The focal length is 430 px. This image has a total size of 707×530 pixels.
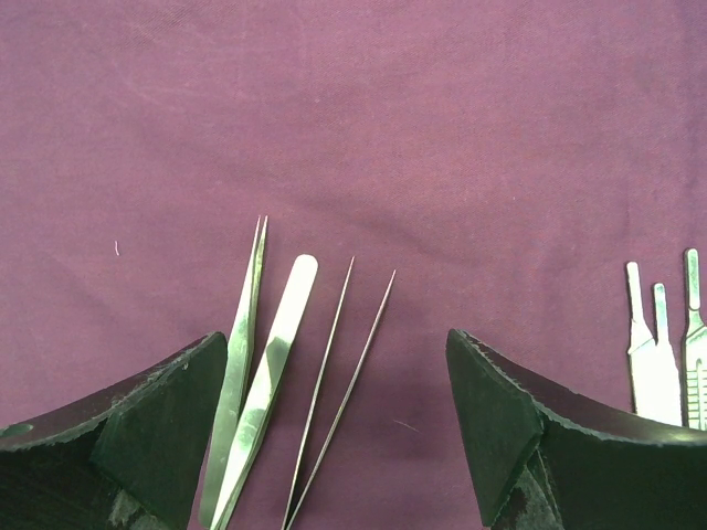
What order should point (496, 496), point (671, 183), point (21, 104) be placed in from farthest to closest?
1. point (21, 104)
2. point (671, 183)
3. point (496, 496)

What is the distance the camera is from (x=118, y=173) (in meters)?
0.18

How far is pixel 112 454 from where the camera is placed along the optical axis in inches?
3.03

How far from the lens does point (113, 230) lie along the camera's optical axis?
18.0cm

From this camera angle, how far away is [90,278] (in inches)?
7.13

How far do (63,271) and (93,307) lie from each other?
21 mm

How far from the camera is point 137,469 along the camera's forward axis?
0.09 metres

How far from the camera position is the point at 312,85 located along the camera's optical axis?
172 mm

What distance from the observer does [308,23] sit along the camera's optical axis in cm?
17.2

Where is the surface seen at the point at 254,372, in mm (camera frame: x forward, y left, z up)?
(174, 43, -42)

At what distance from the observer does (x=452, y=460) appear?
0.17 meters

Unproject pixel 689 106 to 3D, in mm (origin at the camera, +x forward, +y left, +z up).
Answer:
(161, -125, 61)

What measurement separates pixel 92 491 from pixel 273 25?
17.1cm

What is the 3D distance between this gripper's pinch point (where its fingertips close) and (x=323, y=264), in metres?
0.04

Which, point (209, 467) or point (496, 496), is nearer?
point (496, 496)

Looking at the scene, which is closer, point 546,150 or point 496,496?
point 496,496

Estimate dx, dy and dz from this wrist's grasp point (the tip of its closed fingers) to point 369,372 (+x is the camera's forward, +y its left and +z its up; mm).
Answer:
(24, -12, -17)

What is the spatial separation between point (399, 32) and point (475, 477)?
161 mm

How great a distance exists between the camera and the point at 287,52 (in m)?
0.17

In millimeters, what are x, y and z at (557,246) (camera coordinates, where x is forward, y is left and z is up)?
(165, -76, 8)

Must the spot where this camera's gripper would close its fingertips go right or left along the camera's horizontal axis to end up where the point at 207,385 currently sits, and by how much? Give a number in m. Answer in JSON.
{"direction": "left", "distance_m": 0.038}

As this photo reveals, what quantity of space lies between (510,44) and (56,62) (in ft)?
0.62

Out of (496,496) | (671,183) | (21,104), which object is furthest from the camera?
(21,104)

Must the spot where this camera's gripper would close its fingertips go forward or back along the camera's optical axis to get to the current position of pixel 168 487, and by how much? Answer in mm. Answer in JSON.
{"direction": "back", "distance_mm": 48}

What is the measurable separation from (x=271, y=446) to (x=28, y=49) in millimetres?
198

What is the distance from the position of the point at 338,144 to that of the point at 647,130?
119 mm

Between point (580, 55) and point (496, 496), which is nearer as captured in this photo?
point (496, 496)
